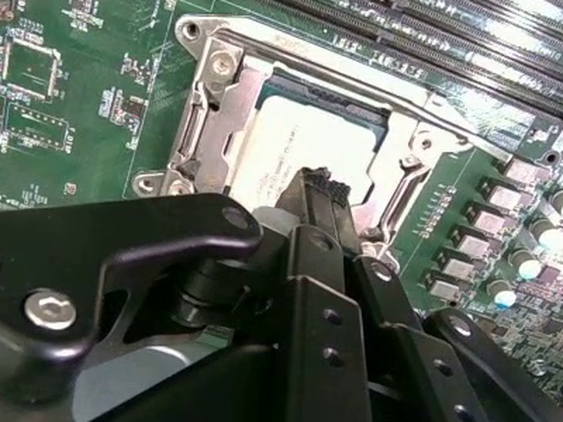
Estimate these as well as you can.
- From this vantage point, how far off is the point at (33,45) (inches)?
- It's roughly 7 in from the lens.
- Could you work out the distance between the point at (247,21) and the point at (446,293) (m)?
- Somewhere around 0.12 m.
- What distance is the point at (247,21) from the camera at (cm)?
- It's 17 cm away.
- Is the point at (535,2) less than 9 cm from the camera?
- no
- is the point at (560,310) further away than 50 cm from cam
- no
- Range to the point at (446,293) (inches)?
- It's roughly 8 in from the lens.
